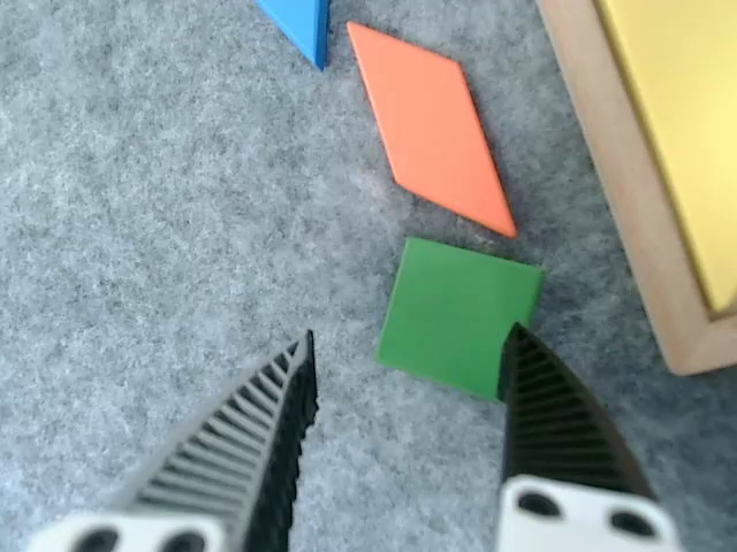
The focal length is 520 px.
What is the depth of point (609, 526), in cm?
6.9
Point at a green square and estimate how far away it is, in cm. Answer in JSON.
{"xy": [456, 304], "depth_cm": 13.4}
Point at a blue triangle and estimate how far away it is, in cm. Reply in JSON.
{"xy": [301, 20], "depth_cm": 14.9}
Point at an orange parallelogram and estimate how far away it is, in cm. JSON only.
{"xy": [433, 138], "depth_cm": 13.7}
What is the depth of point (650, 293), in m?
0.125
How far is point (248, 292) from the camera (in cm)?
16.1
